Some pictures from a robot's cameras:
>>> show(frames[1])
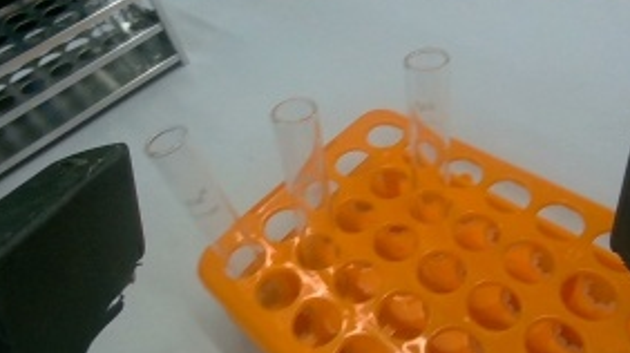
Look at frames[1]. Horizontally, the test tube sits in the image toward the right.
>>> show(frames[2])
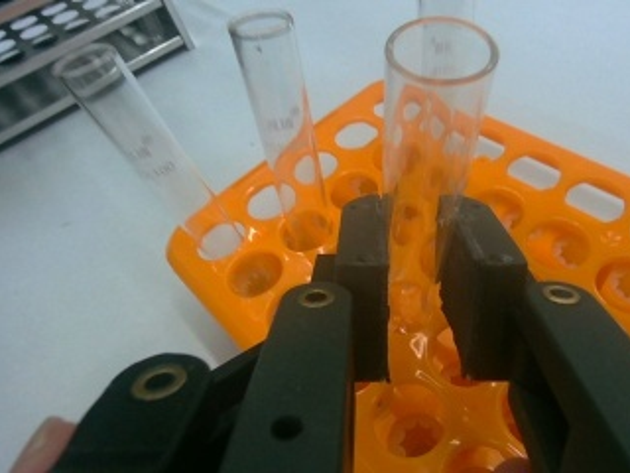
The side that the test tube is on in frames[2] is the left.
